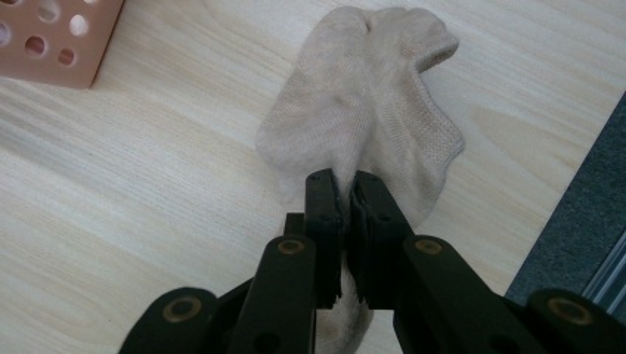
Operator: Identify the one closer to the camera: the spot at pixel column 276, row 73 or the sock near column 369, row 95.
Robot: The sock near column 369, row 95
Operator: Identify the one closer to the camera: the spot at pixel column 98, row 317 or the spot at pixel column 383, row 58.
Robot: The spot at pixel column 383, row 58
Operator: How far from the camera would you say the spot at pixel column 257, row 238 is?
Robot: 16.8 centimetres
